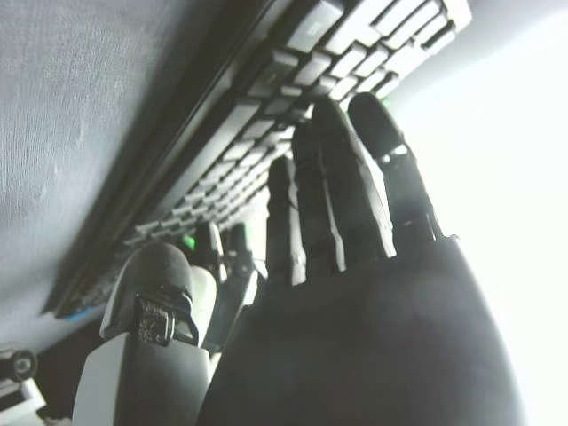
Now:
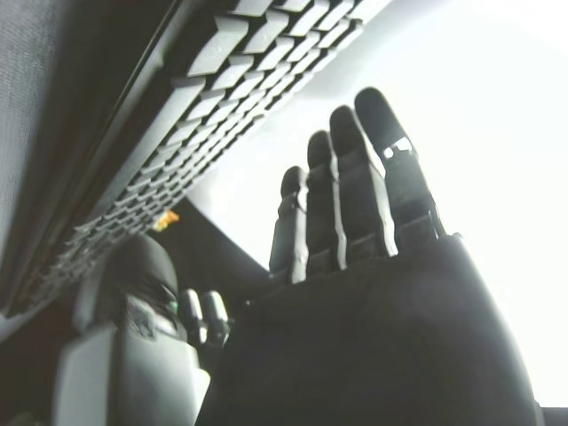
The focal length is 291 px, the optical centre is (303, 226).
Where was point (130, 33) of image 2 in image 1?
[210, 59]
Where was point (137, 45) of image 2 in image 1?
[213, 68]
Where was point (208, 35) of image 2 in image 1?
[266, 63]
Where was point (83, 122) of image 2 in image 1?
[164, 128]
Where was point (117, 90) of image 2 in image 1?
[194, 102]
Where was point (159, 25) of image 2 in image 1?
[232, 52]
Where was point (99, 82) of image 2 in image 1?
[182, 96]
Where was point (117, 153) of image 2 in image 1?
[183, 159]
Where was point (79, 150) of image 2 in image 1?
[155, 151]
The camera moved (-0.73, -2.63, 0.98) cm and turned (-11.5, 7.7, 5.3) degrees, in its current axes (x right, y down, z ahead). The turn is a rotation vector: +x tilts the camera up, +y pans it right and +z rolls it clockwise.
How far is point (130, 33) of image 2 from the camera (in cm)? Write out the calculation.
Same point in image 1: (210, 59)
Lens distortion: small
Corrected for the turn = (210, 59) rotated by (11.5, -7.7, -5.3) degrees = (123, -31)
Shift in y = -31 - 33 = -64 px
Pixels from centre = -31 - 226 = -257 px
Depth = (focal length * move down - pixels from centre * move ahead) / shift = (291 * (-2.63) - (-257) * 0.98) / (-64) = (-765.33 - (-251.86)) / (-64) = -513.47 / (-64) = 8.0 cm
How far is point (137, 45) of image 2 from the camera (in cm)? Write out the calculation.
Same point in image 1: (213, 68)
Lens distortion: small
Corrected for the turn = (213, 68) rotated by (11.5, -7.7, -5.3) degrees = (130, -18)
Shift in y = -18 - 45 = -63 px
Pixels from centre = -18 - 226 = -244 px
Depth = (focal length * move down - pixels from centre * move ahead) / shift = (291 * (-2.63) - (-244) * 0.98) / (-63) = (-765.33 - (-239.12)) / (-63) = -526.21 / (-63) = 8.4 cm
